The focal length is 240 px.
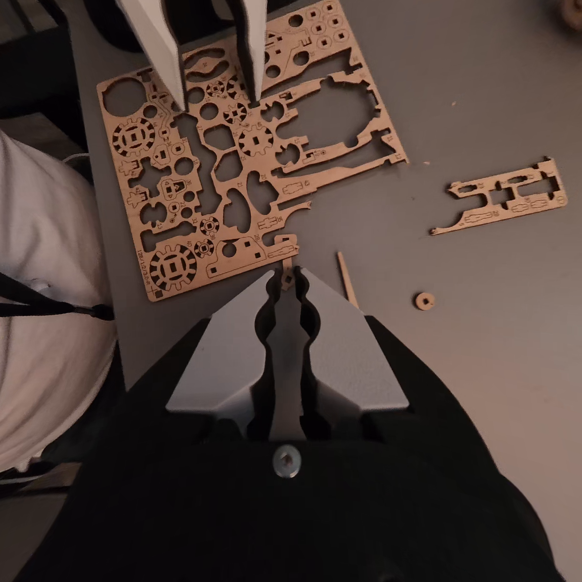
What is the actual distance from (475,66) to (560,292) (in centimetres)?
15.8

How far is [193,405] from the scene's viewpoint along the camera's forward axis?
0.065 meters

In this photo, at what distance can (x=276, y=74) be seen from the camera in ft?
0.561

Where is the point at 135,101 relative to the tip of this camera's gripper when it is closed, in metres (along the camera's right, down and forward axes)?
(-0.110, -0.122, 0.021)

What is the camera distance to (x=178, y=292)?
0.155 m

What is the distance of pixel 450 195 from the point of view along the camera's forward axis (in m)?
0.156

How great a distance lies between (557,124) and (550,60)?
4.6 centimetres

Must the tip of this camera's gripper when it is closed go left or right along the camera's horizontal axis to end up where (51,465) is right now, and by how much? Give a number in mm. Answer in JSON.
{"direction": "left", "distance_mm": 274}

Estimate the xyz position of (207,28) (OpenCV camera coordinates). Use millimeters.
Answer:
(-59, -187, 174)

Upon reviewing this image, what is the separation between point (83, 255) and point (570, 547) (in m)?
0.370

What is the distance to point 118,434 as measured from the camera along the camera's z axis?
0.059 metres

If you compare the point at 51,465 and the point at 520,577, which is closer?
the point at 520,577

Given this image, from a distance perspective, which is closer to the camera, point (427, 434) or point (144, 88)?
point (427, 434)

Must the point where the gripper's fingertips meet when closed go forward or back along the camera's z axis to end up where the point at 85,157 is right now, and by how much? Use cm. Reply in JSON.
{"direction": "forward", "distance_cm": 16.2}

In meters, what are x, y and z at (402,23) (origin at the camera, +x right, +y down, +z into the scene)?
(0.078, -0.187, 0.171)

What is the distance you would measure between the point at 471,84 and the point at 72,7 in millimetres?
297

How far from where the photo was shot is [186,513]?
43mm

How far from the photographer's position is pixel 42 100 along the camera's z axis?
0.993 ft

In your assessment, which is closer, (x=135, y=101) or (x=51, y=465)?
(x=135, y=101)

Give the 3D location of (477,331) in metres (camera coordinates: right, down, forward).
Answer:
(0.112, 0.024, 0.146)

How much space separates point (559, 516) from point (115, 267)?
297 millimetres

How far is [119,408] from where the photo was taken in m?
0.064

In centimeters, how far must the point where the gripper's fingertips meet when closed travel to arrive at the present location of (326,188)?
6.0

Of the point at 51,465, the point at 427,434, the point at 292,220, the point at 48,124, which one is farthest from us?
the point at 48,124

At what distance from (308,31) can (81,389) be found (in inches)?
13.61

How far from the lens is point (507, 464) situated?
137mm

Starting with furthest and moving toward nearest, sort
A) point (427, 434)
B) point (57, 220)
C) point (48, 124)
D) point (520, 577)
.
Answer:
point (48, 124)
point (57, 220)
point (427, 434)
point (520, 577)
